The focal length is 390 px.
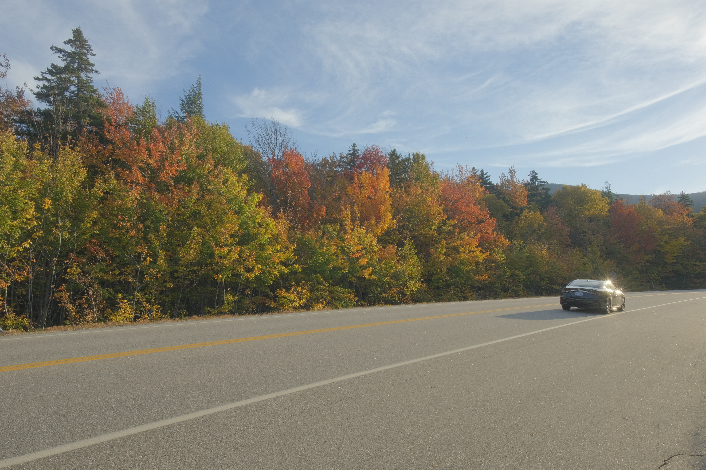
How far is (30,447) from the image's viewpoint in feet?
11.0

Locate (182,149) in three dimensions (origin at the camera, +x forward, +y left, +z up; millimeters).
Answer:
(20781, 9195, 4612)

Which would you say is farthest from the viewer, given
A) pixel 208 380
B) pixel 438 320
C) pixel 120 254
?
pixel 120 254

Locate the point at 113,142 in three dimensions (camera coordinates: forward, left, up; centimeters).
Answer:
(2566, 1594, 617)

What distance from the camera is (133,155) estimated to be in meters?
20.8

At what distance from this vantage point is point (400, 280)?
2708 centimetres

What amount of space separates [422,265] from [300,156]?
561 inches

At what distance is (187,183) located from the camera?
827 inches

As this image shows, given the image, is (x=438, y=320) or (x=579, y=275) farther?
(x=579, y=275)

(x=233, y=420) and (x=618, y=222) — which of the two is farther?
(x=618, y=222)

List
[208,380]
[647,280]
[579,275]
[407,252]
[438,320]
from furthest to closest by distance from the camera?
[647,280] > [579,275] > [407,252] > [438,320] > [208,380]

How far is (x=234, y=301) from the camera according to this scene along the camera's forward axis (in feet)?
65.3

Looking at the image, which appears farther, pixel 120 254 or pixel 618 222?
pixel 618 222

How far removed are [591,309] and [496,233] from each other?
23742mm

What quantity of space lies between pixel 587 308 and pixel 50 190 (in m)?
22.4

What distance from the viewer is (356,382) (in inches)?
217

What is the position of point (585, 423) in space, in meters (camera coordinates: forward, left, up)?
(4.40, -2.65, -2.16)

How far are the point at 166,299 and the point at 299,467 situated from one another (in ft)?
57.8

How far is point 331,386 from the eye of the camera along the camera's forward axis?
5297 mm

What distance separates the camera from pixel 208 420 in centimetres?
404

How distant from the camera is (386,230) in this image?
31438mm

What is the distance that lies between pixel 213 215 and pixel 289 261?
5.00 meters

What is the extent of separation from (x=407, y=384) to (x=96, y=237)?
1666 cm
